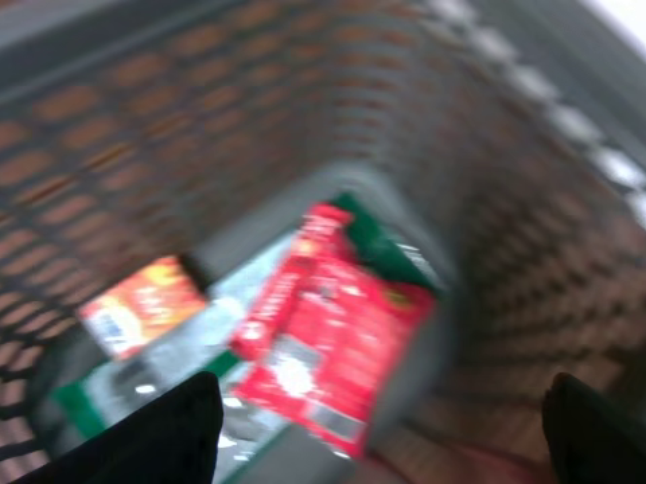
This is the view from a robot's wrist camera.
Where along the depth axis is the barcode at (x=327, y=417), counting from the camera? approximately 34.4 centimeters
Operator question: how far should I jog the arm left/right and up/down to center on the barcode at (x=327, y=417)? left: 4.1 centimeters / down: 20.3 centimeters
